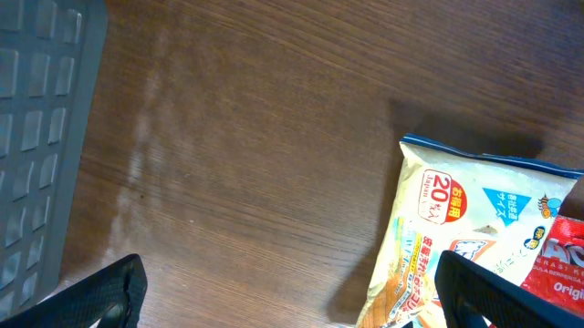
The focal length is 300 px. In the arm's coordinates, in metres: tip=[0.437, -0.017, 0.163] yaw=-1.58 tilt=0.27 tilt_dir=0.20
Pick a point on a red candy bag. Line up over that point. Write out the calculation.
Red candy bag: pixel (554, 281)
Where the gripper would land: (303, 166)
Error right in the picture ~ 0.207 m
Error up in the picture ~ -0.087 m
Picture right, in the arm's axes = (cos(yaw), sin(yaw)) = (cos(-1.58), sin(-1.58)) = (-0.009, -1.000)
Picture up, in the arm's axes = (-sin(yaw), cos(yaw)) = (1.000, -0.009)
Move = error right * picture right + error up * picture up = 0.207 * (-0.009, -1.000) + (-0.087) * (1.000, -0.009) = (-0.089, -0.206) m
New position = tip + move = (0.437, -0.017) + (-0.089, -0.206) = (0.348, -0.223) m
Distance to move = sqrt((-0.089)**2 + (-0.206)**2) = 0.224 m
Lined up to begin with (within 0.02 m)? 0.224 >= 0.02, so no
